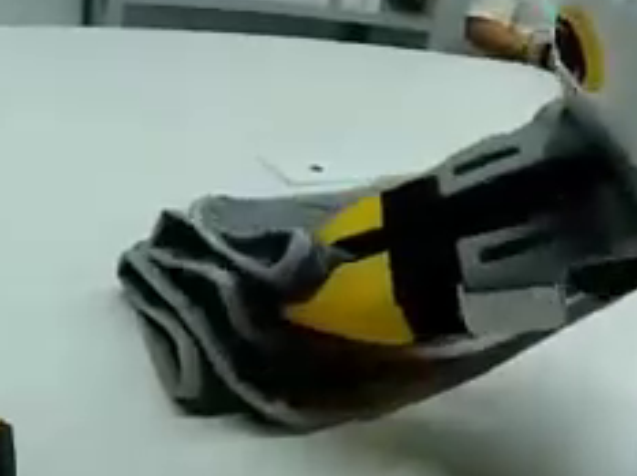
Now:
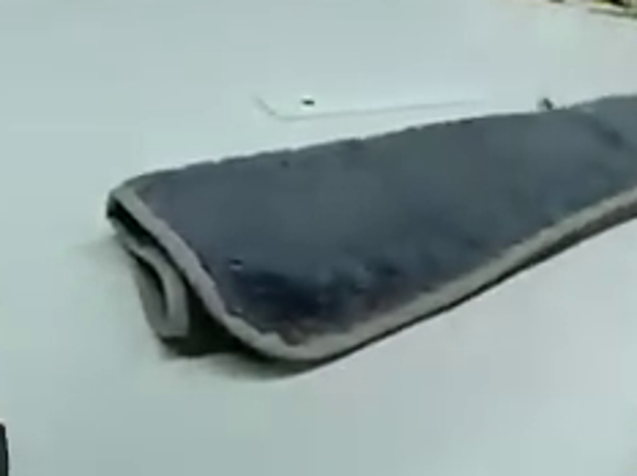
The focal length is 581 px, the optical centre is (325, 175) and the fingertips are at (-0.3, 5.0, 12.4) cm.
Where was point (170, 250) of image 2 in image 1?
[182, 312]
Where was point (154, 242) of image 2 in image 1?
[165, 303]
